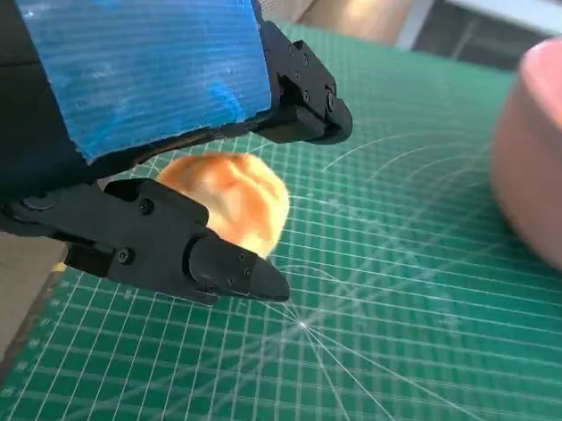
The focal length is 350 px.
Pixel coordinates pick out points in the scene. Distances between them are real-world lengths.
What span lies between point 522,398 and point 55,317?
0.748ft

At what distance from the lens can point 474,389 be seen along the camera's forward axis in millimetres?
172

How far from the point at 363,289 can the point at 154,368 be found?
0.371 ft

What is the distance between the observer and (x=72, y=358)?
0.148 meters

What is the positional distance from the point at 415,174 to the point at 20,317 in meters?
0.254

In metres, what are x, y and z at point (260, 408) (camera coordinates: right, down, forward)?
(-0.009, 0.086, 0.150)

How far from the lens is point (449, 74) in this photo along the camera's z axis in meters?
0.370

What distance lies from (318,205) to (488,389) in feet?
0.436

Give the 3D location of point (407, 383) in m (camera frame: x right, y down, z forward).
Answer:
(0.061, 0.084, 0.168)

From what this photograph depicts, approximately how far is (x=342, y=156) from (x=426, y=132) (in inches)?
3.60

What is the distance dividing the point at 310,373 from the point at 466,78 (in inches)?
13.89

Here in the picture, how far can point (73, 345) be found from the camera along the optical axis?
0.496ft

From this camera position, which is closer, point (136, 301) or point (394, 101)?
point (136, 301)

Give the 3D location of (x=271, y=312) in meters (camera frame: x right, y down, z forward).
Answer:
(-0.005, 0.052, 0.177)

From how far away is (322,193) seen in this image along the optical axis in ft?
0.766

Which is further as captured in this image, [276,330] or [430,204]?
[430,204]

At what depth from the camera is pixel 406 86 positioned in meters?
0.339

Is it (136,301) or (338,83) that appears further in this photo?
(338,83)

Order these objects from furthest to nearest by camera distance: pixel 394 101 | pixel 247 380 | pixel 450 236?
pixel 394 101 > pixel 450 236 > pixel 247 380

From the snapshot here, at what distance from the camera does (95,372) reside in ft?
0.481

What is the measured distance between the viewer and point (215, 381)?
0.153 meters

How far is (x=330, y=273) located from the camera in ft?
0.647

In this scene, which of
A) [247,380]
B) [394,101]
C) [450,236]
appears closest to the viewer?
[247,380]
